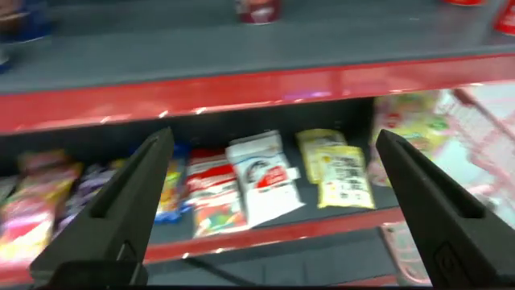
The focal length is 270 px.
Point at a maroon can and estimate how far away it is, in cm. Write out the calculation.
Position in the image: (261, 13)
Edges: (236, 12), (279, 12)
Size in the image = 279 − 236 = 43 px
True size ≈ 6.7 cm
Depth = focal length × true size / size in the image = 270 × 6.7 / 43 = 42.1 cm
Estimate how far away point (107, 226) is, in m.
0.074
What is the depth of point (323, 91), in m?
0.329
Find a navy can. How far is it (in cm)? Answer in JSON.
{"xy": [26, 24], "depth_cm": 36.9}
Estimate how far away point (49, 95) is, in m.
0.295
